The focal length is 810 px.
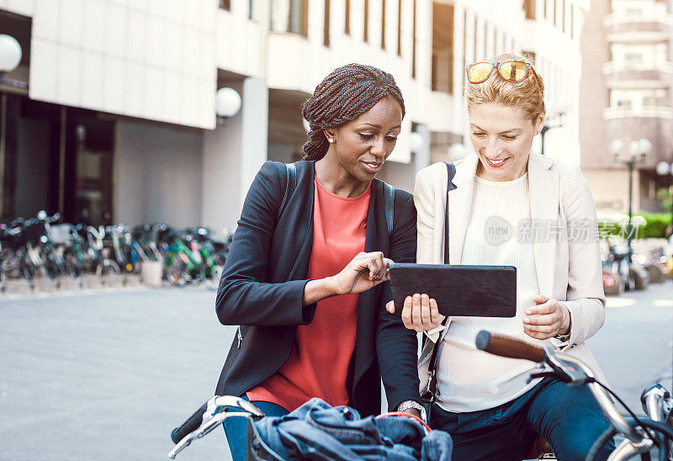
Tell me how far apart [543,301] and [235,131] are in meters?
18.7

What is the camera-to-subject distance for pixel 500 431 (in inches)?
91.7

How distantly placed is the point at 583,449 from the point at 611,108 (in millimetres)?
52706

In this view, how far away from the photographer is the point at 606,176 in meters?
51.8

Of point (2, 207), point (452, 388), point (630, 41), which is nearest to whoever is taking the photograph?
point (452, 388)

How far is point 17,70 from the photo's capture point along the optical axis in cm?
1894

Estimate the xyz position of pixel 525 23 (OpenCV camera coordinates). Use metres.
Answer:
(8.74, -9.59, 37.38)

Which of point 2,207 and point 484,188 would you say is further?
point 2,207

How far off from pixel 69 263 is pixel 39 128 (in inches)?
249

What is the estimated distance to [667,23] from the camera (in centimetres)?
5062

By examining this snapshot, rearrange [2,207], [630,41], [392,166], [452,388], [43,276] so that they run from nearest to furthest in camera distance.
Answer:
[452,388], [43,276], [2,207], [392,166], [630,41]

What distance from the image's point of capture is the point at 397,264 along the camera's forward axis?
2.04m

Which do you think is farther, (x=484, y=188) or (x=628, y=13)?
(x=628, y=13)

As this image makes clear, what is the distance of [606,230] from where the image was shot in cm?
2266

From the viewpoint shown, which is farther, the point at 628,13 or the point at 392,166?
the point at 628,13

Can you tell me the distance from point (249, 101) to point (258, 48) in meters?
1.36

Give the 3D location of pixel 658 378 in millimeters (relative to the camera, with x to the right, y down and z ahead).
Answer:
(2993, 1373, 7516)

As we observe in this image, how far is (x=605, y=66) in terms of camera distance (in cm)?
5184

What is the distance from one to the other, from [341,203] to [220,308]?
0.52 m

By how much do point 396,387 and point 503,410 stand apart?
0.31 m

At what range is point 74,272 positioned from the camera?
15.5 metres

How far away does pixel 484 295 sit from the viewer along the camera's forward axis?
205cm

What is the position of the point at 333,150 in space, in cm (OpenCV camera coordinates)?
(-1, -25, 256)
